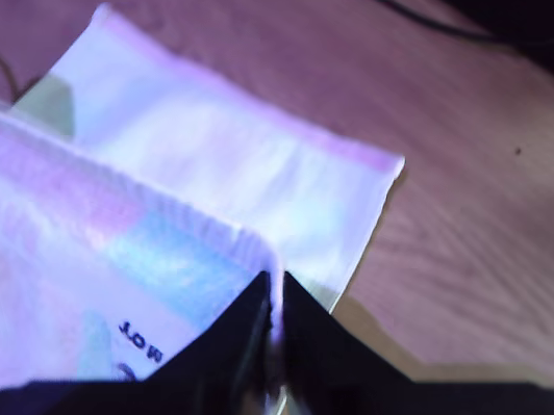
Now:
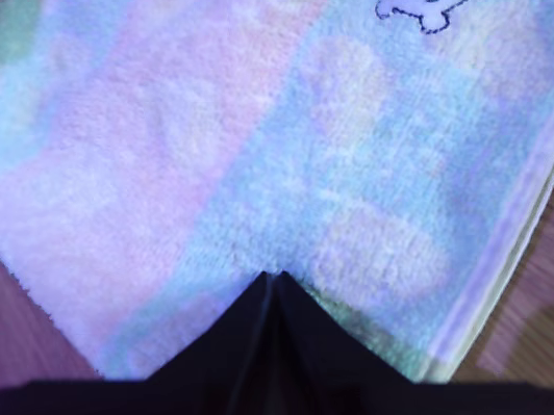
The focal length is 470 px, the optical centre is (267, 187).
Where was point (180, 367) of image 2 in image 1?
on the gripper
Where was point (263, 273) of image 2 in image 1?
on the gripper
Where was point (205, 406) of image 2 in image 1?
on the gripper
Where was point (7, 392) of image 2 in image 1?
on the gripper
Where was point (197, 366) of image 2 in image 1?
on the gripper
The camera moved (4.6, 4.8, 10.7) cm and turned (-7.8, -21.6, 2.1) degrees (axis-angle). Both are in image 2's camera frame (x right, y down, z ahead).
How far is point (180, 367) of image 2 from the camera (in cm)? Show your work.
Match in image 1: it moves with the camera, so can't triangulate
Estimated depth ≈ 8.2 cm
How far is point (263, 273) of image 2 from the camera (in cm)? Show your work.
Match in image 1: it moves with the camera, so can't triangulate
Estimated depth ≈ 12.8 cm
